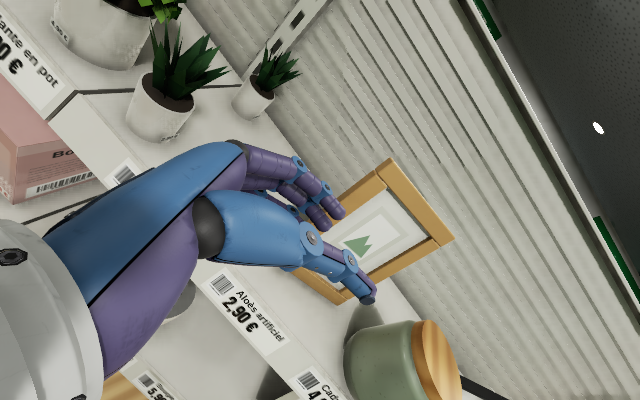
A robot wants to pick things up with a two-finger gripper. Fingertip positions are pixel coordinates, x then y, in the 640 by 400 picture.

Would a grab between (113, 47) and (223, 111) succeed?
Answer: Yes

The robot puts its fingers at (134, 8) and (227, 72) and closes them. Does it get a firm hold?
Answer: No

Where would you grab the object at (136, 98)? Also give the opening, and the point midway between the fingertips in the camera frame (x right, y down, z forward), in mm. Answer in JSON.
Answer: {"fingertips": [[143, 43], [225, 101]], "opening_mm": 70, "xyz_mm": [-115, -109, 210]}

